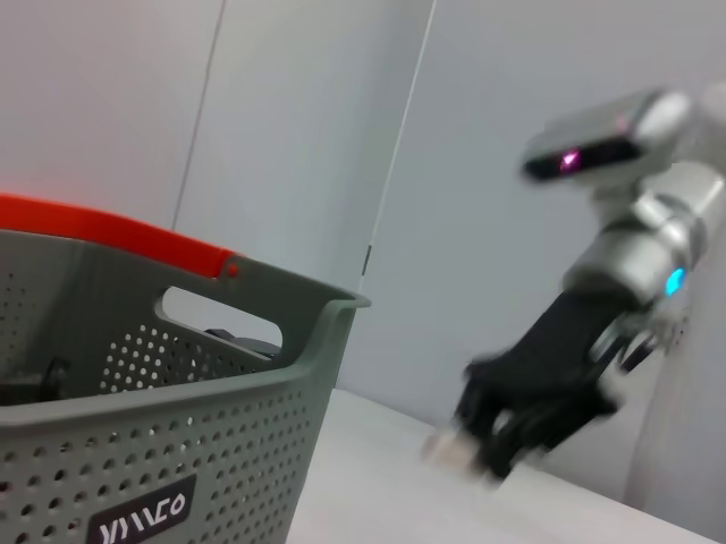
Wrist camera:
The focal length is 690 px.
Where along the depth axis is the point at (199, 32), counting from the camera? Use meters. Its depth is about 0.584 meters.
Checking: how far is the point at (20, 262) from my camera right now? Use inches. It's 18.9 inches away.
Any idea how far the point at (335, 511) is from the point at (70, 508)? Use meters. It comes to 0.362 meters.
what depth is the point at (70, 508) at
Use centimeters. Maybe 24.5 centimeters.
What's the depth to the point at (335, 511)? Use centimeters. It's 57.7 centimeters away.
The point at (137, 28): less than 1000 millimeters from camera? yes
